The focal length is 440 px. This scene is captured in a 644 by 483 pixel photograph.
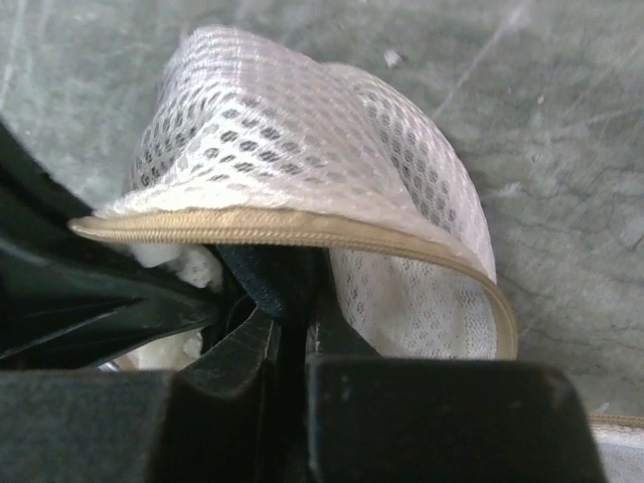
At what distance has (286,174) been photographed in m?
0.097

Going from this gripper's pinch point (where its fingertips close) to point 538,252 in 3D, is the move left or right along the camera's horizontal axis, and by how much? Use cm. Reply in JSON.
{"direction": "right", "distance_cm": 7.8}

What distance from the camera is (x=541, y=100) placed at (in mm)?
140

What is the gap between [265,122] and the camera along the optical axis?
0.102 metres

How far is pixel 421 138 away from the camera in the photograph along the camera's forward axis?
142mm

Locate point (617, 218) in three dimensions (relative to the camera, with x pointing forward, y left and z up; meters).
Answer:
(0.133, -0.091, 0.007)

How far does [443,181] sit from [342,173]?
5.0cm

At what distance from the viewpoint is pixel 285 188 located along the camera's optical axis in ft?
0.311

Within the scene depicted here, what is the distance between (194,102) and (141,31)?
0.536 feet

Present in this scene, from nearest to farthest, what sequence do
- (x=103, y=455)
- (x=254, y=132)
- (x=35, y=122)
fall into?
1. (x=103, y=455)
2. (x=254, y=132)
3. (x=35, y=122)

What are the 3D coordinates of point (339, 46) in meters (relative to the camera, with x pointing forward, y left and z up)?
(0.175, -0.007, 0.079)

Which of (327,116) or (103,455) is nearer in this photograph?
(103,455)

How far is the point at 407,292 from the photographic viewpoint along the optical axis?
15.4 cm

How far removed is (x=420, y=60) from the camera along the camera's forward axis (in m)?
0.159

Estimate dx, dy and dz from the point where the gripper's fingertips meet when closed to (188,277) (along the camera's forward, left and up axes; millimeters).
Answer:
(23, 47, 4)

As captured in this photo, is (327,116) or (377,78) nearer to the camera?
(327,116)

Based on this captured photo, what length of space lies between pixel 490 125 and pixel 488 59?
0.072 feet

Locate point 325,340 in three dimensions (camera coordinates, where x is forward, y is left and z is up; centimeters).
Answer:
(9.2, -0.1, -2.1)

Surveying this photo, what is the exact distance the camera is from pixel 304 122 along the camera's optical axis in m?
0.105

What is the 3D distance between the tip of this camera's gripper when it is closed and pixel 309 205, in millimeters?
62

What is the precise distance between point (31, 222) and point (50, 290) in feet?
0.083

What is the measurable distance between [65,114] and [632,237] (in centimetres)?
31.7

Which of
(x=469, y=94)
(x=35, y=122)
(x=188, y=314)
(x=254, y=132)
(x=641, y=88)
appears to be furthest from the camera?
(x=35, y=122)

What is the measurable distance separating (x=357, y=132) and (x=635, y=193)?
8.7cm

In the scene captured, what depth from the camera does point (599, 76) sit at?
0.131 meters

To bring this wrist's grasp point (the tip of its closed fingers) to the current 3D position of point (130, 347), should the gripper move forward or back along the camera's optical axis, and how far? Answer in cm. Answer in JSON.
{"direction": "forward", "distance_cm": 2.1}
